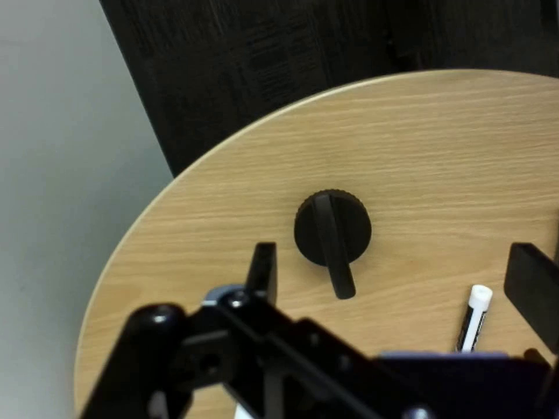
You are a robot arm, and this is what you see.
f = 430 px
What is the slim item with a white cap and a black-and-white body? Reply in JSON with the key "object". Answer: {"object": "marker"}
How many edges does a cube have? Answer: 12 edges
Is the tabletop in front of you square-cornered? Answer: No, its edge is curved.
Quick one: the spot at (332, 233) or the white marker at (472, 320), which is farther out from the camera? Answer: the white marker
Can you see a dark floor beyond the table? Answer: Yes, you can.
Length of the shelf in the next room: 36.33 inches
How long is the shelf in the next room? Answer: 36.33 inches
